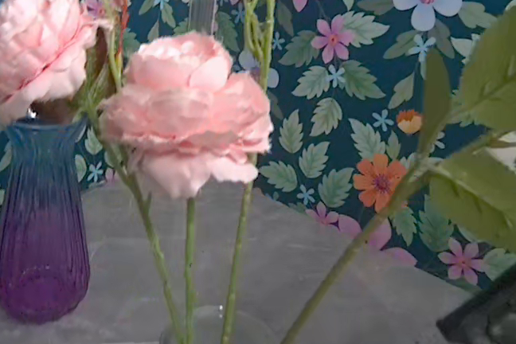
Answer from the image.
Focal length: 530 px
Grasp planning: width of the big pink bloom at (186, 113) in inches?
Just about 2.9 inches.
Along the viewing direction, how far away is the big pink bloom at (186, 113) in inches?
Roughly 8.6 inches from the viewpoint.
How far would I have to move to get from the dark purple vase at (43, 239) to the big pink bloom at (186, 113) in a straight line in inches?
They're about 15.1 inches apart.
